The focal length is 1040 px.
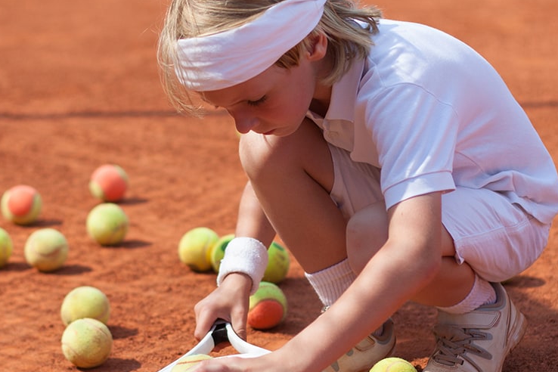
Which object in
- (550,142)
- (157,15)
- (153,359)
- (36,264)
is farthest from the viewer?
(157,15)

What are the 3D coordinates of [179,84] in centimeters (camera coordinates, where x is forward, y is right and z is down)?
(224, -21, -22)

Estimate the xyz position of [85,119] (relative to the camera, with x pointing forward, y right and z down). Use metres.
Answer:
(5.11, -0.95, -0.32)

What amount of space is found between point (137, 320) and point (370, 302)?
1242 mm

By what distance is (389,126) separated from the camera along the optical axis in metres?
2.16

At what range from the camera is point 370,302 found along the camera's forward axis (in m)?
2.03

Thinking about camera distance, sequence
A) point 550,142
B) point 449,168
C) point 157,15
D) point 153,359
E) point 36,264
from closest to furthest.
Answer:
point 449,168 → point 153,359 → point 36,264 → point 550,142 → point 157,15

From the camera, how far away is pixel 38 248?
3470 mm

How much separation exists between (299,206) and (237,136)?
2.35m

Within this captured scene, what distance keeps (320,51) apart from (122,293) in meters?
1.38

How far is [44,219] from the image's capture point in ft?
13.1

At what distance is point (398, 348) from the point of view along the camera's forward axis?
9.24 feet

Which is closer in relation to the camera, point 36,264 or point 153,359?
point 153,359

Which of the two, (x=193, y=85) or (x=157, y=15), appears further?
(x=157, y=15)

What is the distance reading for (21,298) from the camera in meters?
3.30

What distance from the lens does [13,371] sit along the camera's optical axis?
280 centimetres

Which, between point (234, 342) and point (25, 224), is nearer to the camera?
point (234, 342)

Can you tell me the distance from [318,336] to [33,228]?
2156mm

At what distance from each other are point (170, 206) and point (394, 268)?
6.86 ft

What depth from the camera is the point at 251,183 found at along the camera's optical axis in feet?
8.52

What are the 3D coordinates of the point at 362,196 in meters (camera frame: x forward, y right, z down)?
(2.51, 0.20, 0.03)

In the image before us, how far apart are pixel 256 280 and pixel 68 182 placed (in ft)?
6.69

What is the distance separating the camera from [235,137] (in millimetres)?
4773
